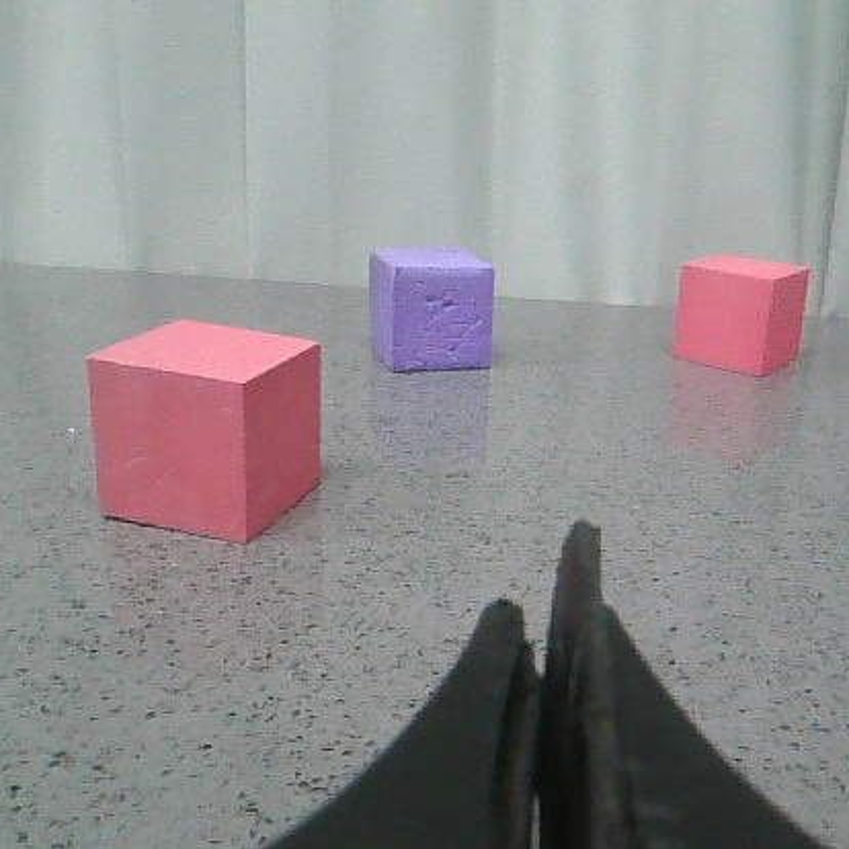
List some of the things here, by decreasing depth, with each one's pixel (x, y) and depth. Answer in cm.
1. pink cube: [735, 312]; 61.1 cm
2. purple cube: [431, 308]; 56.4 cm
3. pink cube: [199, 427]; 34.9 cm

